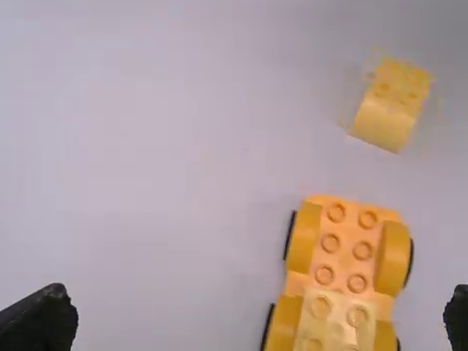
If the hand keeps moving straight where it points, how far until the fingertips are level with the small yellow block seen at (390, 111)? Reply in plain English.
Answer:
Approx. 13.3 cm.
I'm the arm. In my wrist camera, how far is the small yellow block seen at (390, 111) above or below where I'm pointing? Reply in plain English.
Answer:
Moving 0.6 cm up aligns it.
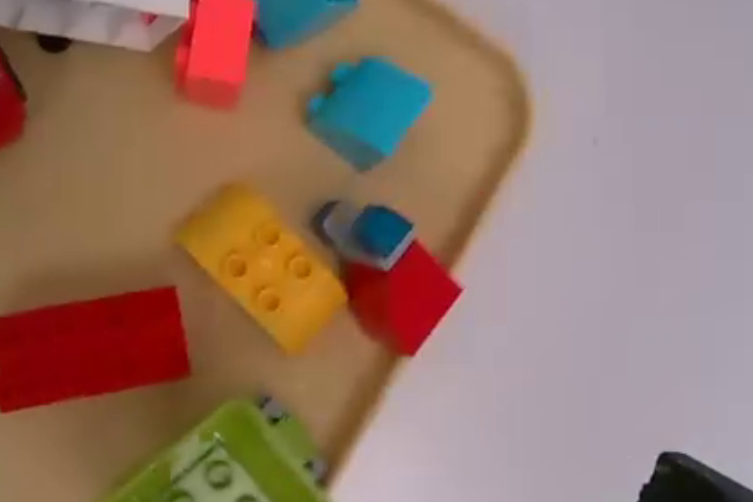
If the hand keeps moving straight where it points, how far until the fingertips are level with the yellow curved block seen at (235, 235)? Reply in plain English.
Answer:
Approx. 15.5 cm.
